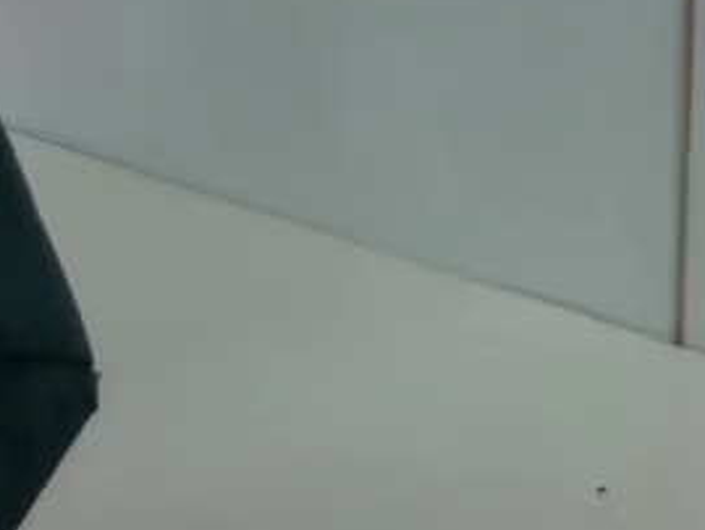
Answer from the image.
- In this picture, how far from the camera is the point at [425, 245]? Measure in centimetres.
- Somewhere near 45.9 cm.
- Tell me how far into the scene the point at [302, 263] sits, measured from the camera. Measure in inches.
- Roughly 18.7 in.
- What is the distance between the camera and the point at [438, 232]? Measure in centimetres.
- 45.3 cm, roughly.
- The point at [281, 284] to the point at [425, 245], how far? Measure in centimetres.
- Close to 4.5 cm.
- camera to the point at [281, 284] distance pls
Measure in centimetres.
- Close to 46.9 cm.
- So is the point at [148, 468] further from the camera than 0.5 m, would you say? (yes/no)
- no
